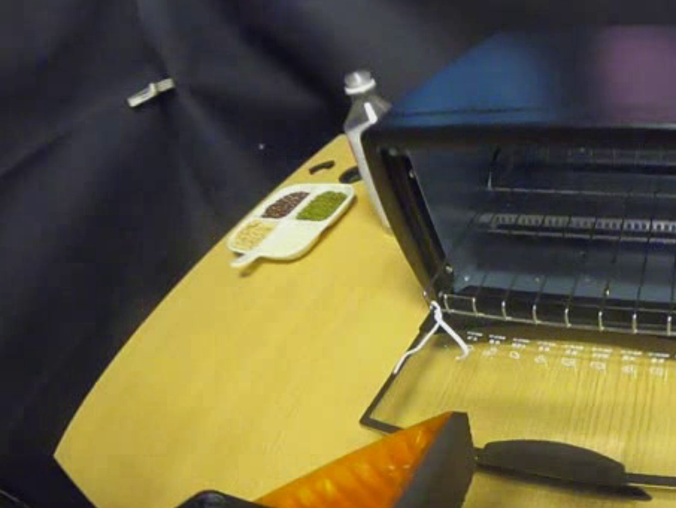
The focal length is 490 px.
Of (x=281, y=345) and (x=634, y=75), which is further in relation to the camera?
(x=281, y=345)

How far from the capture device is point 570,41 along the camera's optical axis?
30.4 cm

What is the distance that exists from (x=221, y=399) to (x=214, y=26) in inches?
29.32

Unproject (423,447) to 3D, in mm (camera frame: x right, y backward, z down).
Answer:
(18, -126, 61)

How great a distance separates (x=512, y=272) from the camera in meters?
0.36

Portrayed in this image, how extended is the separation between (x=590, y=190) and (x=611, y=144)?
197 mm

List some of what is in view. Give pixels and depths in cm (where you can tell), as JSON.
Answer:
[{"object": "bottle", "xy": [360, 120]}, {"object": "black door handle", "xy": [561, 460], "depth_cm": 23.5}, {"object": "round table", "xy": [246, 369], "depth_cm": 45.2}, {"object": "black toaster oven", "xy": [648, 189], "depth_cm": 34.3}]

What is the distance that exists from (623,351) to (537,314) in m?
0.07

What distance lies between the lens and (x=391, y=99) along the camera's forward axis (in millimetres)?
805

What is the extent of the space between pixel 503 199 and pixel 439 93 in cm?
15.5

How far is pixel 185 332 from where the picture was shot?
55.2 cm

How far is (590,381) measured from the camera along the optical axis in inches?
11.08

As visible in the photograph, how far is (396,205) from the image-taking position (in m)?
0.33

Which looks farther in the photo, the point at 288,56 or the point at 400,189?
the point at 288,56

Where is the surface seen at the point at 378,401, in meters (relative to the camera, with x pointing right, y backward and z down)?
(0.021, -0.348, 0.121)

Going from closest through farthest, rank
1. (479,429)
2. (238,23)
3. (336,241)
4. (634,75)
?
(634,75) < (479,429) < (336,241) < (238,23)

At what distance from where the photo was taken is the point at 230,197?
982 mm

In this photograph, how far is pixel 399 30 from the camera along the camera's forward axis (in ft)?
2.39
